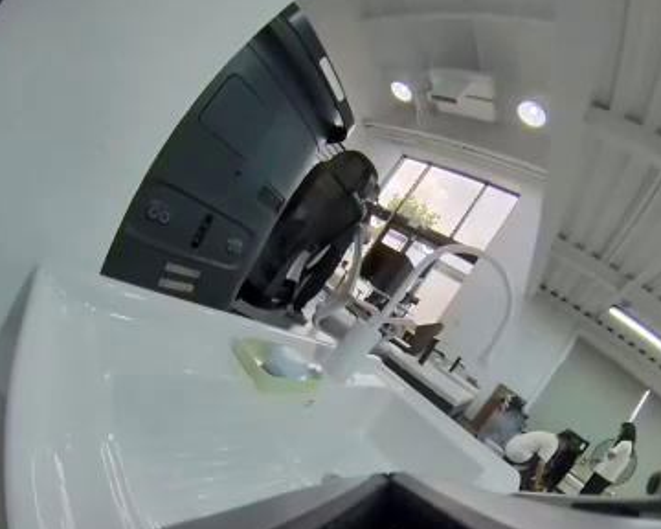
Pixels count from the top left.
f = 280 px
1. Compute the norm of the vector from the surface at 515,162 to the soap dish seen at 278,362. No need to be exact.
19 ft.
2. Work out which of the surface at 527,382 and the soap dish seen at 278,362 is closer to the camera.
The soap dish seen at 278,362.
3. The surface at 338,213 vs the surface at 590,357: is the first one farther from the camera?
No.
